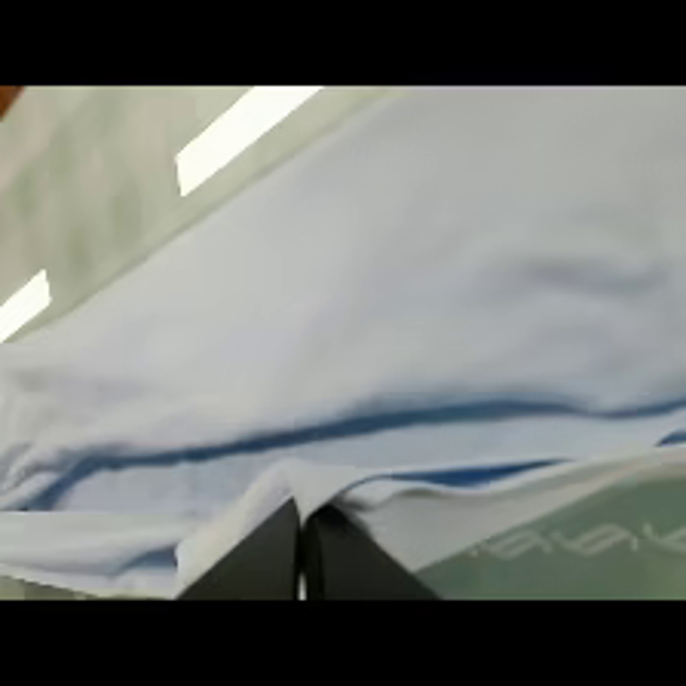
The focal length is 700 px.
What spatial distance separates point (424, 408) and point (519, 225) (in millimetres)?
91

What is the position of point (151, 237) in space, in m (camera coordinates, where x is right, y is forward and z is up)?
(-0.100, 0.479, 0.098)

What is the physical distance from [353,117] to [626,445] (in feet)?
0.650

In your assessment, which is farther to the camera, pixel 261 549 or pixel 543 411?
pixel 543 411

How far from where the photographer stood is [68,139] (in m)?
0.553

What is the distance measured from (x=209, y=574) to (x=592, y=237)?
0.662ft

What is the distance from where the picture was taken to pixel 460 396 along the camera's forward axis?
30.9cm

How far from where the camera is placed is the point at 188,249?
0.449 m

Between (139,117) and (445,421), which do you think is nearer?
(445,421)

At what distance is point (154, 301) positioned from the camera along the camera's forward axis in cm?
47.8

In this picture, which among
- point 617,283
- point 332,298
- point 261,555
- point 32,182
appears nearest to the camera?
point 261,555

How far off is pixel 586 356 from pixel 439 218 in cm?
9.0

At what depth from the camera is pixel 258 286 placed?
401 mm

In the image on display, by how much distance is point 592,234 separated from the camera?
0.266m

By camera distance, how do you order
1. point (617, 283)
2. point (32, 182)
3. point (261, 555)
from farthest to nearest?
1. point (32, 182)
2. point (617, 283)
3. point (261, 555)

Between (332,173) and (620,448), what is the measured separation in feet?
0.628

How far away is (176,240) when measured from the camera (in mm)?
459

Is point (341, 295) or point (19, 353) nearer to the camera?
point (341, 295)

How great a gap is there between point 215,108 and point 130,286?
14.3cm

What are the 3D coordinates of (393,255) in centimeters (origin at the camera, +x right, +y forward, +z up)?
(4.5, 33.2, 6.0)

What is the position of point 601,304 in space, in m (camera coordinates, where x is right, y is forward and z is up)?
(0.116, 0.267, 0.029)

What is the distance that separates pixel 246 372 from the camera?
407mm

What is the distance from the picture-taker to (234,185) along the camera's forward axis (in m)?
0.412
